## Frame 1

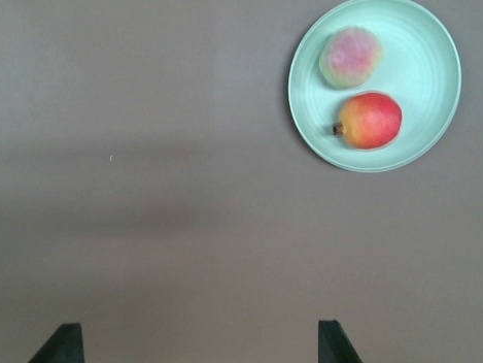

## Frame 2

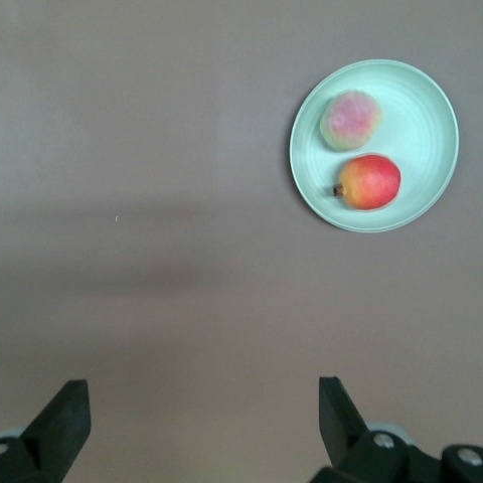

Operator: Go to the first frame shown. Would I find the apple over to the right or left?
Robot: right
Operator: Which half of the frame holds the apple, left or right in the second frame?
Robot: right
